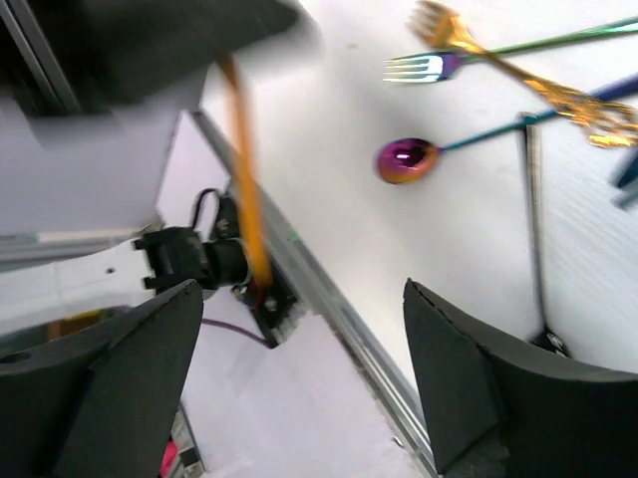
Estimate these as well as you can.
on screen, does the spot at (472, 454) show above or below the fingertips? Below
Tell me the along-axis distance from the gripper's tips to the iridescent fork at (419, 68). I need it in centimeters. 24.6
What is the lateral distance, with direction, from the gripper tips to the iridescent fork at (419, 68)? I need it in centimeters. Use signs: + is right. 9.0
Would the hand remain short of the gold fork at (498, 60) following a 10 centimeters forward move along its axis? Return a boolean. True
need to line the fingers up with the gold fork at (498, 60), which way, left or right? right
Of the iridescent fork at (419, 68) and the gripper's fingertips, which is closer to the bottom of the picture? The gripper's fingertips
